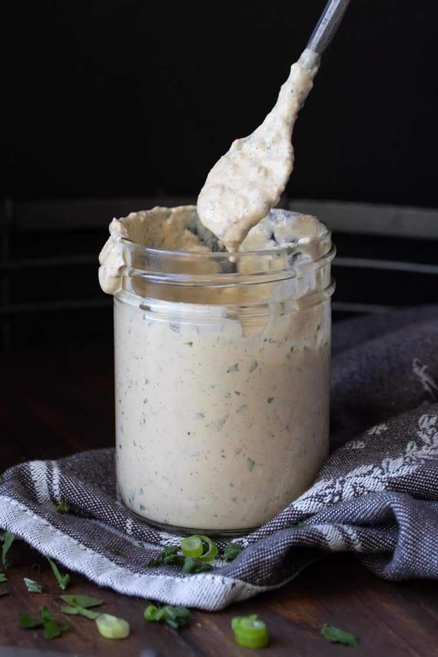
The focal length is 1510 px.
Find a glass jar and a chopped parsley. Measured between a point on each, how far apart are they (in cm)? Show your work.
Glass jar: pixel (222, 382), depth ≈ 53.0 cm
Chopped parsley: pixel (45, 622), depth ≈ 48.8 cm
Offset in the image plane ≈ 9.5 cm
Depth offset = 53.0 - 48.8 = 4.2 cm
Total distance = sqrt(offset in the image plane^2 + depth offset^2) = sqrt(9.5^2 + 4.2^2) = 10.4 cm
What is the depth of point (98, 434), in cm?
64.4
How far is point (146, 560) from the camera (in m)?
0.529
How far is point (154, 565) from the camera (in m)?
0.525
